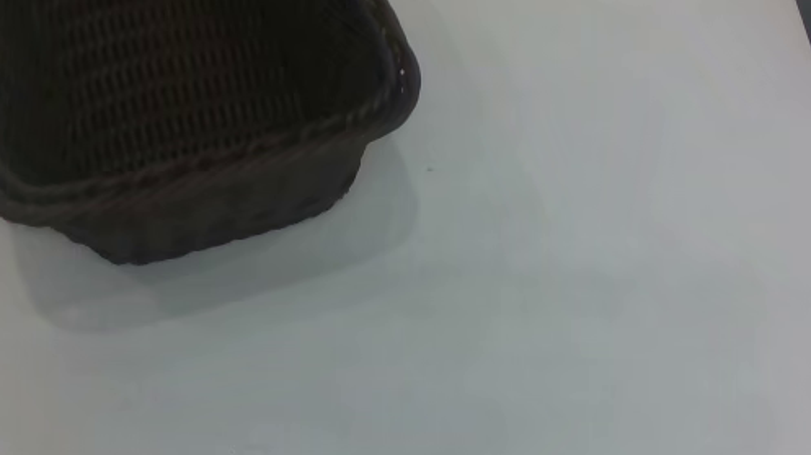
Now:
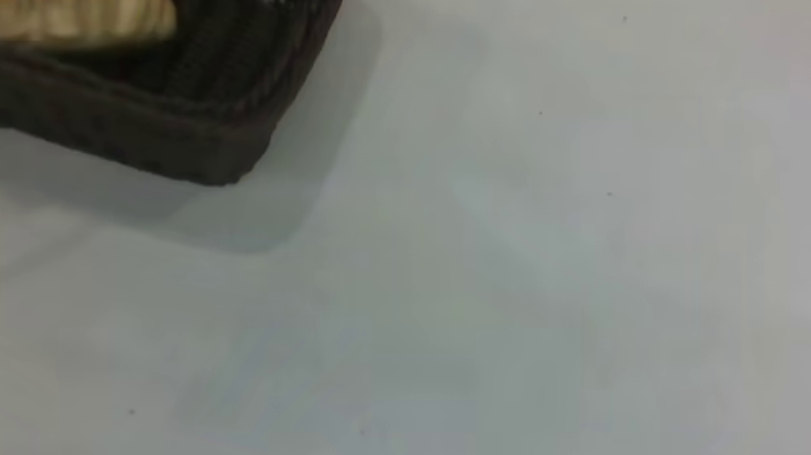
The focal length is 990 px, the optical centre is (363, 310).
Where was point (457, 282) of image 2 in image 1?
[295, 288]
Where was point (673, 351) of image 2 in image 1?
[513, 313]
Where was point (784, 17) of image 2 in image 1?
out of view
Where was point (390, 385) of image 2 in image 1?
[248, 405]
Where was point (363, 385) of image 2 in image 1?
[220, 411]
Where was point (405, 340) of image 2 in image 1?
[254, 356]
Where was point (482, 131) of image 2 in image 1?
hidden
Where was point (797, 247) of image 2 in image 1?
[607, 190]
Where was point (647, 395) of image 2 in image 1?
[496, 361]
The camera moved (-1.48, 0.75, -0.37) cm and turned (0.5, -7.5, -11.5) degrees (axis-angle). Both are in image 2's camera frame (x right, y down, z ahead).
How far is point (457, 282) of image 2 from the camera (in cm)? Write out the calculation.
In image 1: (295, 288)
Lens distortion: small
With the camera's turn undone = (295, 288) rotated by (-0.5, 7.5, 11.5) degrees = (429, 296)
Shift in x = 429 − 457 = -28 px
Pixels from centre = 429 − 363 = 66 px
Depth = (focal length × move right − pixels from centre × move ahead) ÷ shift = (990 × (-1.48) − 66 × (-0.37)) ÷ (-28) = (-1465.2 − (-24.42)) ÷ (-28) = -1440.78 ÷ (-28) = 51.5 cm
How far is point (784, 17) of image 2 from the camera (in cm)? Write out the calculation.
In image 1: out of view, so can't triangulate
Estimated depth ≈ 62.4 cm
